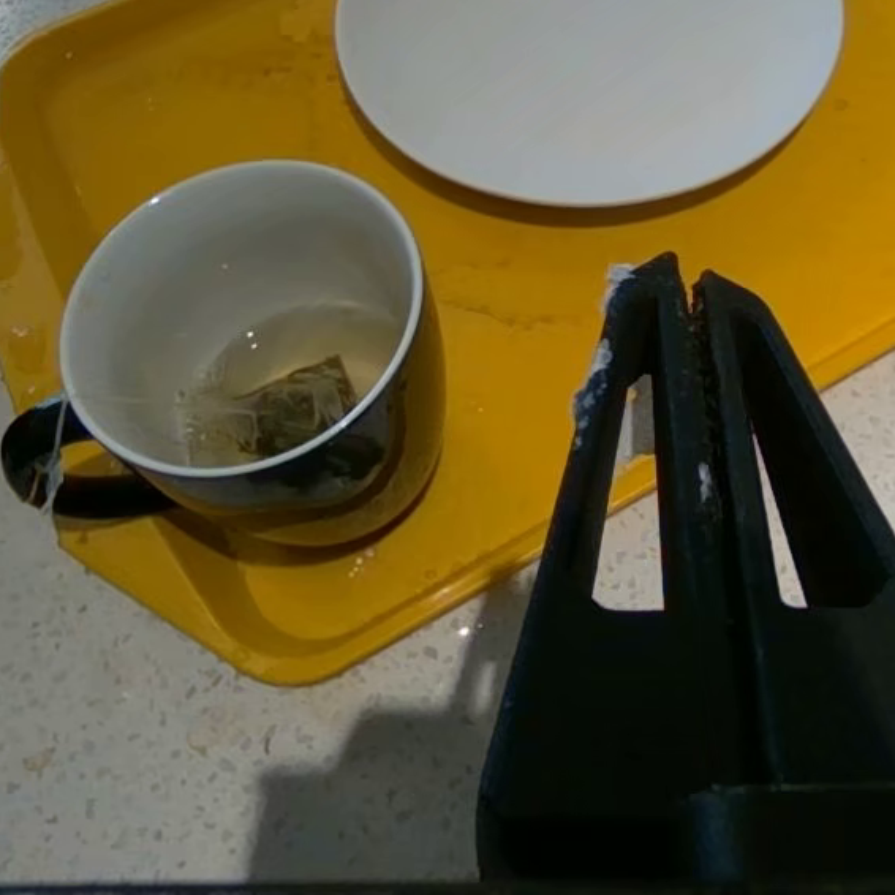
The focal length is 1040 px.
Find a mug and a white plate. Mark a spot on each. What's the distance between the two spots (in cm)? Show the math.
Mug: pixel (271, 241), depth: about 29.3 cm
White plate: pixel (587, 27), depth: about 42.3 cm
Gap in the image plane: about 13.3 cm
Depth gap = 42.3 - 29.3 = 13.0 cm
Distance = sqrt(gap in the image plane^2 + depth gap^2) = sqrt(13.3^2 + 13.0^2) = 18.6 cm
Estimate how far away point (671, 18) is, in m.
0.425
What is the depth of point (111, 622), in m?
0.314
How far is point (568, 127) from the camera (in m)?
0.396
